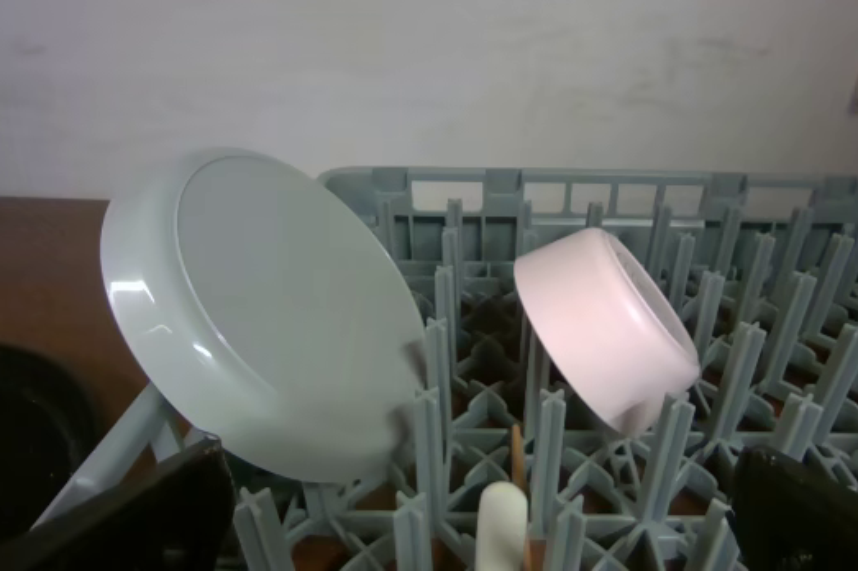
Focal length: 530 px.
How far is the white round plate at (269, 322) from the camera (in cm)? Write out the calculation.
True span ≈ 15.4 cm
Opposite edges: (171, 170), (371, 470)
Span in the image = √((371 - 171)² + (470 - 170)²) = 361 px
Distance = focal length · true span / span in the image = 530 · 15.4 / 361 = 22.6 cm
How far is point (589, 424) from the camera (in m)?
0.309
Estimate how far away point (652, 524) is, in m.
0.254
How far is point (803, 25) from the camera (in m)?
0.522
